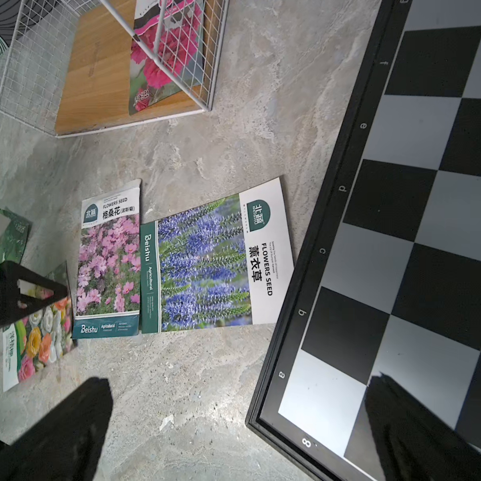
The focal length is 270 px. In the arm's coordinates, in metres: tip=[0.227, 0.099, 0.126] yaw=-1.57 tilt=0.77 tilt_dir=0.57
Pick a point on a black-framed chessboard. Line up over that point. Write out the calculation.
Black-framed chessboard: at (449, 289)
Where the gripper would land: (299, 344)
Gap right in the picture ~ 0.080 m
Gap up in the picture ~ 0.033 m
Picture right, in the arm's axes = (cos(yaw), sin(yaw)) = (cos(-1.57), sin(-1.57)) = (0.001, -1.000)
Picture up, in the arm's axes = (-sin(yaw), cos(yaw)) = (1.000, 0.001)
Move = gap right * picture right + gap up * picture up = 0.080 * (0.001, -1.000) + 0.033 * (1.000, 0.001) = (0.033, -0.080) m
New position = tip + move = (0.227, 0.099) + (0.033, -0.080) = (0.260, 0.019) m
Distance to move = sqrt(0.033**2 + (-0.080)**2) = 0.087 m
Lined up already (within 0.02 m)? 0.087 >= 0.02, so no
